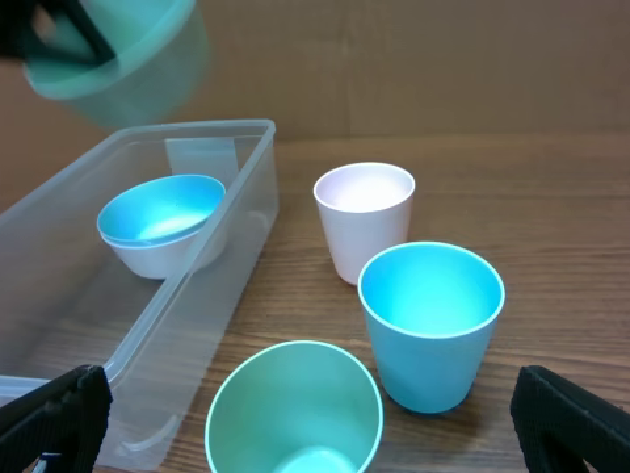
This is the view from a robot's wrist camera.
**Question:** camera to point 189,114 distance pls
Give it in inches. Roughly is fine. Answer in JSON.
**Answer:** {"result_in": 25}

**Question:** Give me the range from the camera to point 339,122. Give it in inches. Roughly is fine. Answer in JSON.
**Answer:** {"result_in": 24}

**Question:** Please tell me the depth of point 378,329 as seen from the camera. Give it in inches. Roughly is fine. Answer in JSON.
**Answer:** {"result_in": 9}

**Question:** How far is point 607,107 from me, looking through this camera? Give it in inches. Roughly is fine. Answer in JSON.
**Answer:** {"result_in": 21}

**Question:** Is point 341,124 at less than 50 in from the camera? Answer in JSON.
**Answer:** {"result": true}

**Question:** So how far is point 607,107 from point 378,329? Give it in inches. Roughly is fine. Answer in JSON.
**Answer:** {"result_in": 20}

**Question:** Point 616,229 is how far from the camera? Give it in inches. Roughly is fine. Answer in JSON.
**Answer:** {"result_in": 15}

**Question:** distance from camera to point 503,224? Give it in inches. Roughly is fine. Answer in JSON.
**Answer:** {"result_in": 16}

